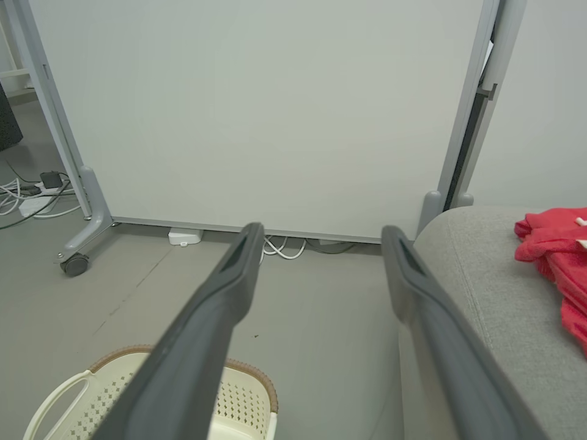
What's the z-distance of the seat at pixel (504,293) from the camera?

0.287 m.

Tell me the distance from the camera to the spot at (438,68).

0.567 m.

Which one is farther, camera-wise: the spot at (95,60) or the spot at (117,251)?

The spot at (117,251).

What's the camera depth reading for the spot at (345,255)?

0.876 m.

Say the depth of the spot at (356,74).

0.606 m.

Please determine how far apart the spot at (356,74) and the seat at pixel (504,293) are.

0.504 m.

